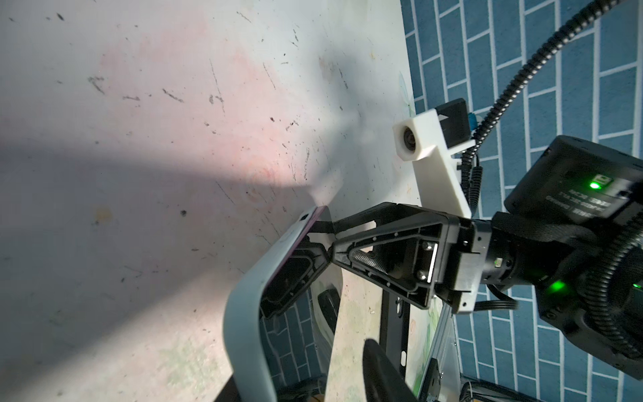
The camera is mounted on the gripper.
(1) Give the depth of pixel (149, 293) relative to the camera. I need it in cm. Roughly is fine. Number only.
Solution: 11
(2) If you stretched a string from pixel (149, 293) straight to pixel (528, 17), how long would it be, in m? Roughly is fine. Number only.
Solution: 0.63
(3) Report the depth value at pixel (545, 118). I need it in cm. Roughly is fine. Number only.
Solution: 41
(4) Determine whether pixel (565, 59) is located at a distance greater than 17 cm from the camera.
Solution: Yep.
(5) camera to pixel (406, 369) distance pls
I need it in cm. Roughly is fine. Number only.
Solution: 36
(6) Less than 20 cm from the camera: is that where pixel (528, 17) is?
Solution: Nope.
